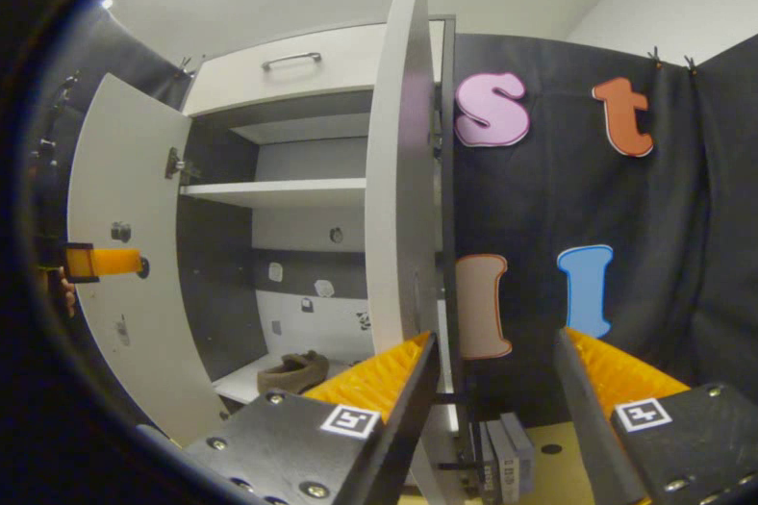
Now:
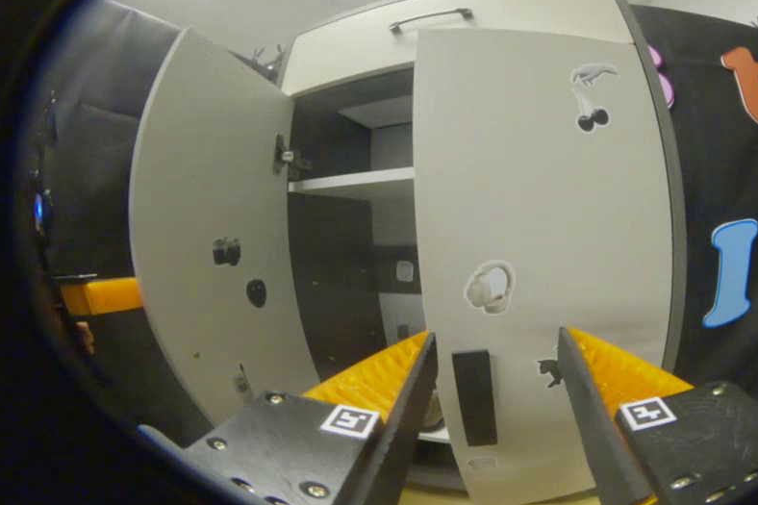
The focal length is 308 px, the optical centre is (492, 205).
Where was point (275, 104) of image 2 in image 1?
[174, 121]
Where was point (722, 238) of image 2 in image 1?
[569, 262]
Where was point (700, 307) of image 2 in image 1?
[554, 326]
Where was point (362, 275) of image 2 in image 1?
[239, 272]
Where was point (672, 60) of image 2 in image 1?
[537, 91]
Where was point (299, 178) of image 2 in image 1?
[189, 183]
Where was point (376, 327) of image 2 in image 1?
[253, 320]
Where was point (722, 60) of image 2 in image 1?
[594, 91]
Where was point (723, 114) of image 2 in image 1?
[585, 144]
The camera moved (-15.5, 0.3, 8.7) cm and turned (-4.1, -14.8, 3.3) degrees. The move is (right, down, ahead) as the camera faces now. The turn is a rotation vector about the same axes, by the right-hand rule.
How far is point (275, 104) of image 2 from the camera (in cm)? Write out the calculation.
In image 1: (174, 121)
Lens distortion: too large to triangulate
Estimated depth: about 34.1 cm
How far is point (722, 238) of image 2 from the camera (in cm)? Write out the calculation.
In image 1: (569, 262)
Lens distortion: too large to triangulate
Estimated depth: about 57.4 cm
